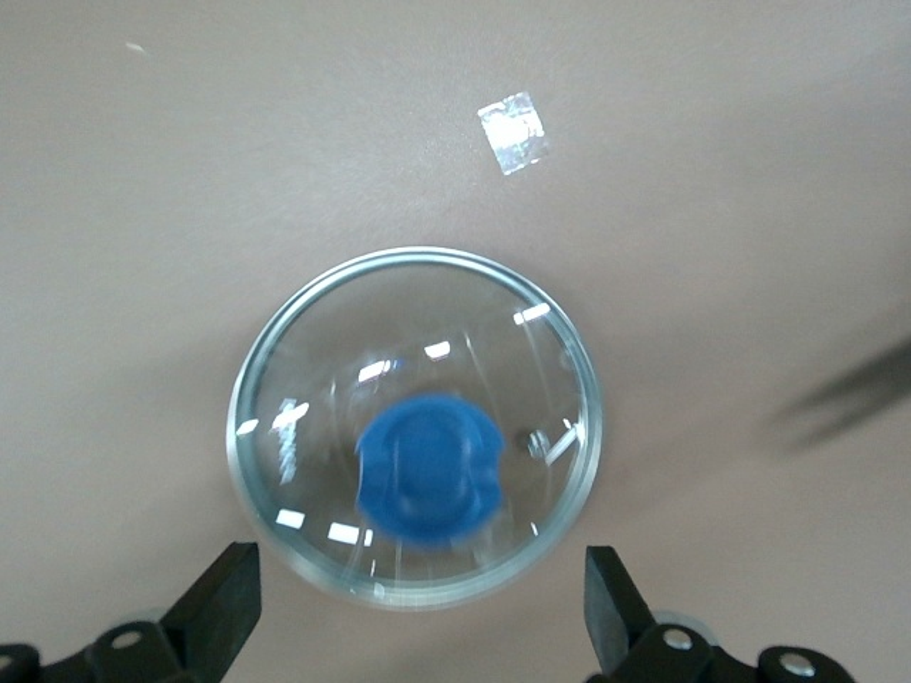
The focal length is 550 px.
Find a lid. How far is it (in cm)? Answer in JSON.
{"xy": [416, 446], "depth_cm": 20.9}
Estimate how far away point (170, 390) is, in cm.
24.3
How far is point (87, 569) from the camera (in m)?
0.250
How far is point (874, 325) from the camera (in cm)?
28.0
